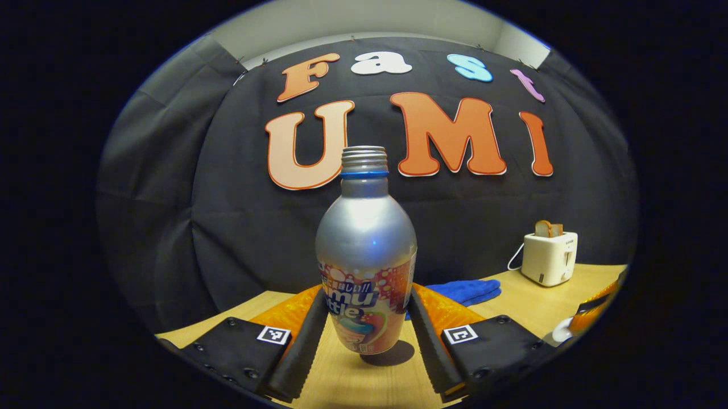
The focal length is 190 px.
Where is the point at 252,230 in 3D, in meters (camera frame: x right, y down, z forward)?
(-0.349, 0.084, 0.494)

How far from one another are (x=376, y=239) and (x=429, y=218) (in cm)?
43.8

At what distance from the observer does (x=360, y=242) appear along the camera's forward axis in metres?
0.084

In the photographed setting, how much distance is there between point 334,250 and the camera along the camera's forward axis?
88mm

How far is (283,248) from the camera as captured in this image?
505 millimetres

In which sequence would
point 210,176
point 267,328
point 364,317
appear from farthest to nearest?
point 210,176 → point 364,317 → point 267,328

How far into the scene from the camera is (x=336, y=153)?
498 millimetres

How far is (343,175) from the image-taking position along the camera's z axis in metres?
0.092

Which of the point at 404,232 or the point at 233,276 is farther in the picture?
the point at 233,276

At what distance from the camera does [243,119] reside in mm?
525

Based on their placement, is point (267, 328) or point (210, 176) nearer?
point (267, 328)

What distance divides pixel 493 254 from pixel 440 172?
0.381m

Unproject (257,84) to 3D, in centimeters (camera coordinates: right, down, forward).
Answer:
(-48.9, -64.1, 54.1)

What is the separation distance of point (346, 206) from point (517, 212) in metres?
0.685

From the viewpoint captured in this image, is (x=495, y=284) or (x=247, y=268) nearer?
(x=495, y=284)

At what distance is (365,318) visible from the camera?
9.4cm

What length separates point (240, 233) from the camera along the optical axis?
1.599 ft

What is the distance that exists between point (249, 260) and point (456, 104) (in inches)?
35.97

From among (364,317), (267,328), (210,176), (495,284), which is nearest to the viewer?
(267,328)

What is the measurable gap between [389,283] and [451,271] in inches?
20.29

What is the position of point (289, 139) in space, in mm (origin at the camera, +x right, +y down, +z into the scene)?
(-234, -242, 507)

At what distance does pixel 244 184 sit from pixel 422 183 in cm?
55.2

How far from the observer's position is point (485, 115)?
18.03 inches
